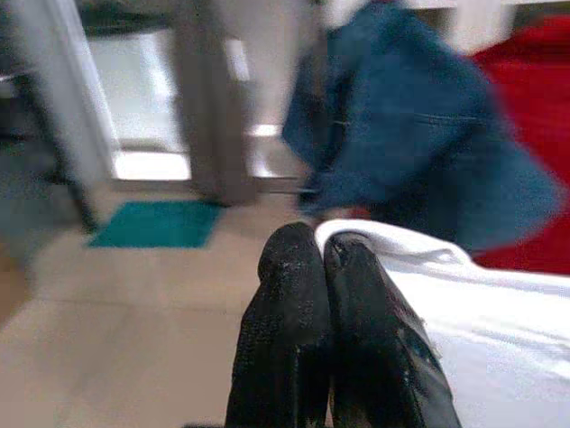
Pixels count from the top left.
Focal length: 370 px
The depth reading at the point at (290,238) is 0.082 metres.
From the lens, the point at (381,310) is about 0.062 metres away.
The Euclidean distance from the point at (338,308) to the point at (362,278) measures 0.008 metres.
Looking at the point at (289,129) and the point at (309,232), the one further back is the point at (289,129).
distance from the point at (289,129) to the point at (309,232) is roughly 0.572 metres
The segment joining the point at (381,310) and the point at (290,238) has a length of 0.027 metres.
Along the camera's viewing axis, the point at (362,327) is 0.060 metres out.
